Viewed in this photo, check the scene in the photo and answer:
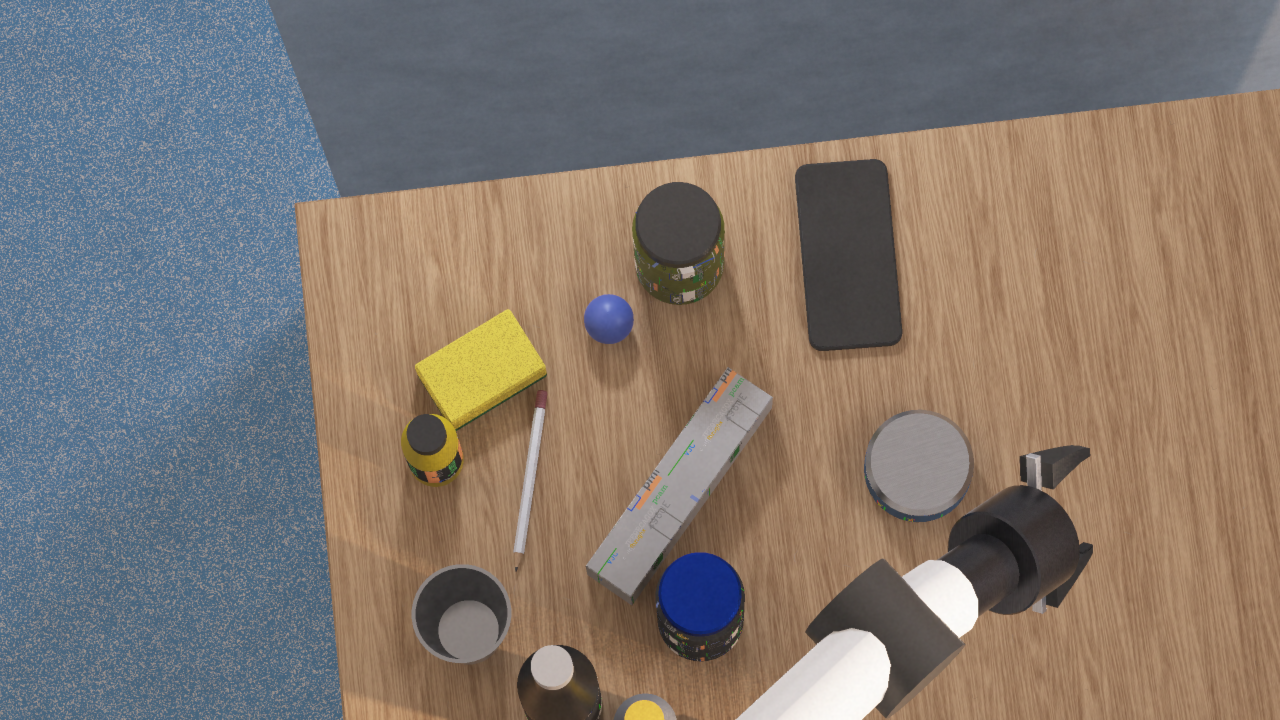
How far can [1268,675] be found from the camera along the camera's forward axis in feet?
8.879

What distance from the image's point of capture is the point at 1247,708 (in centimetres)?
270.0

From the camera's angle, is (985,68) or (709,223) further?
(985,68)

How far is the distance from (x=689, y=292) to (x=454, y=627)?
32.2 centimetres

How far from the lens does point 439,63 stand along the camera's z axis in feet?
10.198

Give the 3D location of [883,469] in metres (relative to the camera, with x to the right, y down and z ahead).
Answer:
(0.190, 0.086, 2.715)

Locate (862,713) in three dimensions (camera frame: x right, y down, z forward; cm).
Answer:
(14.8, 23.5, 230.9)

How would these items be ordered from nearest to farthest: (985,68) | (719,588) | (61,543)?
(719,588)
(985,68)
(61,543)

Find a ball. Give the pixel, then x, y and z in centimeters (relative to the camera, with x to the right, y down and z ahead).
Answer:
(608, 319), at (-2.5, -3.2, 274.4)

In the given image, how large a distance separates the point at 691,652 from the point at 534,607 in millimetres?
139

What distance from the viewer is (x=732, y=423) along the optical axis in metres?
2.722

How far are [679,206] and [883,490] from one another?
0.274m

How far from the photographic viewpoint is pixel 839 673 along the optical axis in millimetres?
2296

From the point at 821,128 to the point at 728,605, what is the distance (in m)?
0.931

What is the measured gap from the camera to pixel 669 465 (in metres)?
2.715

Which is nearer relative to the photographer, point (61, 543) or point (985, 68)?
point (985, 68)

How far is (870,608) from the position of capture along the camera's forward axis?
232.5cm

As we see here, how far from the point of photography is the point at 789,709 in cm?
227.0
